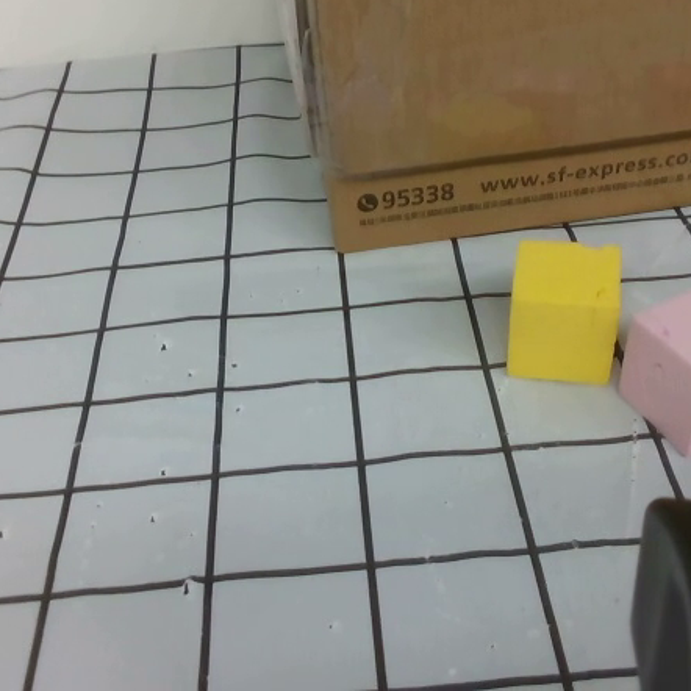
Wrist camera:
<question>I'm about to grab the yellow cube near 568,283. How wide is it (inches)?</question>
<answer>1.4</answer>
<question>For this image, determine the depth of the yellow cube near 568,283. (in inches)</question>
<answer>12.7</answer>
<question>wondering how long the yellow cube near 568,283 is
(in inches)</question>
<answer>1.9</answer>
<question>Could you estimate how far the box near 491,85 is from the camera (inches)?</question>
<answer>14.0</answer>
